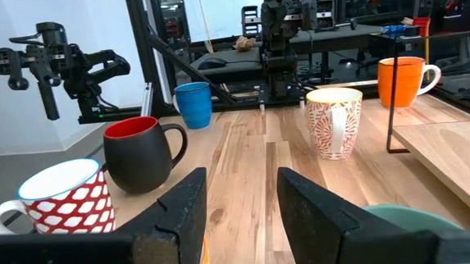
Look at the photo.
- Tell me: right or left, which way does the white handle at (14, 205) have to move to be centred across the width of the photo? Return JSON.
- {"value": "right"}
- The white handle doesn't move. Which way, right or left, does the teal-green mug need to travel in the image to reach it? Return JSON.
- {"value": "left"}
- For the gripper to reach the teal-green mug, is the correct image-space direction down or up? Return JSON.
- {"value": "down"}
